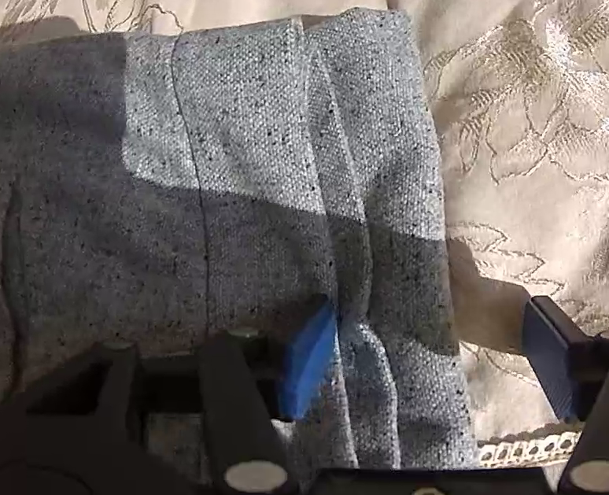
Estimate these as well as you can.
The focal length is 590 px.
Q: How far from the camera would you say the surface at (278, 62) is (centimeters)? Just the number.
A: 15.8
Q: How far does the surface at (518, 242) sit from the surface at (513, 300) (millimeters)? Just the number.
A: 15
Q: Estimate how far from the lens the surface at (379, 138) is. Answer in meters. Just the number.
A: 0.147
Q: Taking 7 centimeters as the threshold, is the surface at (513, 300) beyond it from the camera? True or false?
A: True
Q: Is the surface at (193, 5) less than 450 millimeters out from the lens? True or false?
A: True
